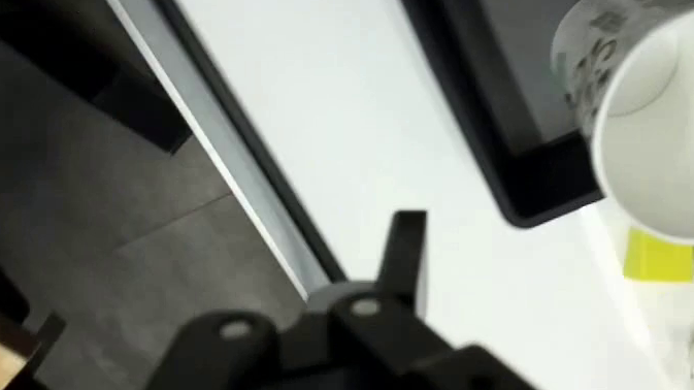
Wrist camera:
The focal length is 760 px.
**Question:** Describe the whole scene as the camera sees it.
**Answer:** The camera looks down over a white surface, with black gripper parts at the bottom edge and a dark grey floor to the left. On the right are a pale cup with a dark printed pattern, part of a black-rimmed tray or box, and something bright yellow. The picture is somewhat blurry.

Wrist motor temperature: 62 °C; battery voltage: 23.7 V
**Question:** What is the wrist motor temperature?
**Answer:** 62 °C

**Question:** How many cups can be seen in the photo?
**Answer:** There is one cup.

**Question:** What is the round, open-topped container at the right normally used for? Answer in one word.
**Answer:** Drinking

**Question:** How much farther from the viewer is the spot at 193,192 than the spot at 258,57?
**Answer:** about 0.97 m

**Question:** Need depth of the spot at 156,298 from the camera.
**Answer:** about 1.39 m

